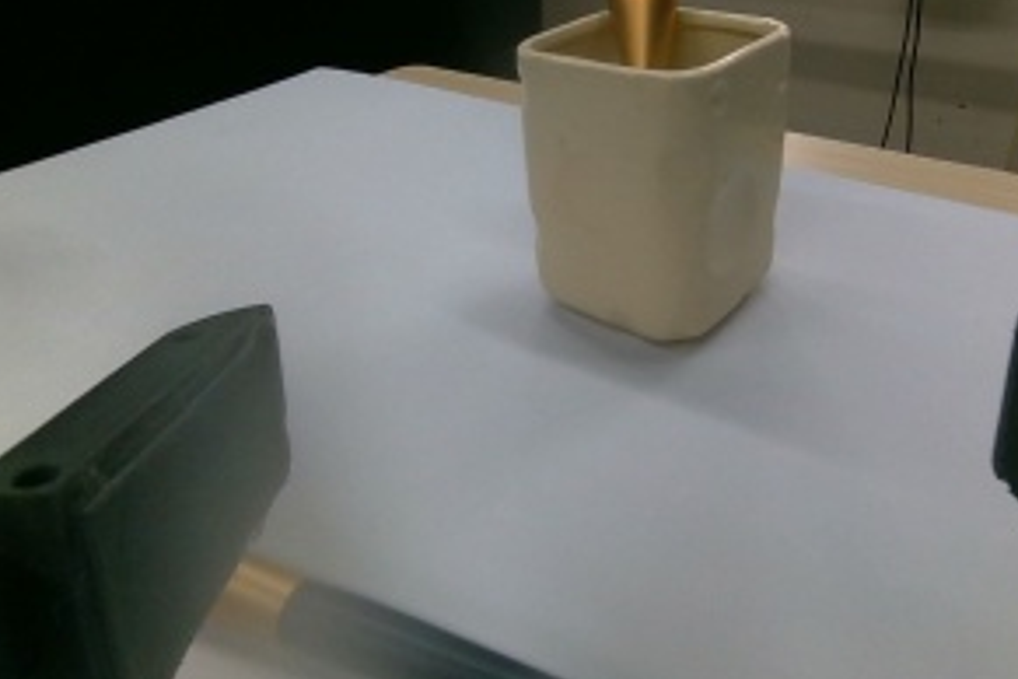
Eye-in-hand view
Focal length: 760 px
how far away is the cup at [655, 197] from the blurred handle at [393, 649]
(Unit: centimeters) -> About 15.6 centimeters apart.
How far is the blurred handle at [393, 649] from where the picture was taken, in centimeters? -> 18.2 centimeters or so.
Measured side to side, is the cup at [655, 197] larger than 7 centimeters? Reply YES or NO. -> YES
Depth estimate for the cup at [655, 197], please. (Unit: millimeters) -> Roughly 257 millimeters.
